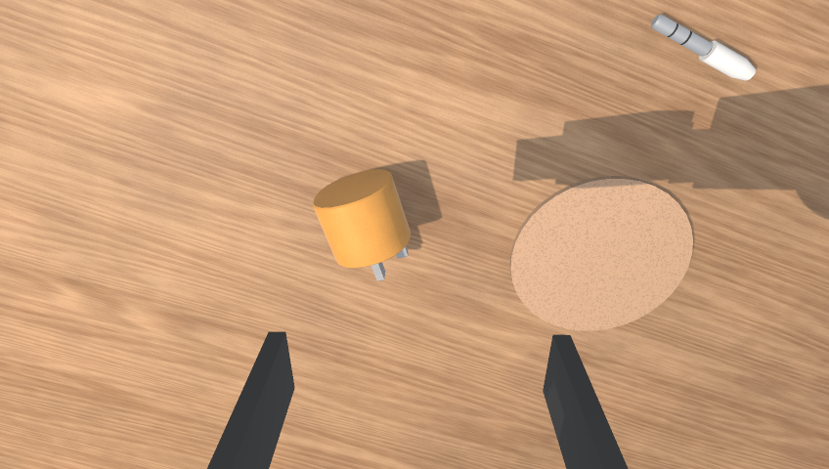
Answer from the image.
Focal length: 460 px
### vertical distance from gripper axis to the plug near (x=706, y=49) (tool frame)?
up: 6.6 centimetres

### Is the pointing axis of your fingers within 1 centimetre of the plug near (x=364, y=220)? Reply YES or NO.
NO

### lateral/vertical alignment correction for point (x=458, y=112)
right: 1.9 centimetres / up: 3.5 centimetres

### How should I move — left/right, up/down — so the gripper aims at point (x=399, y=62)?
left: 1.0 centimetres / up: 5.9 centimetres

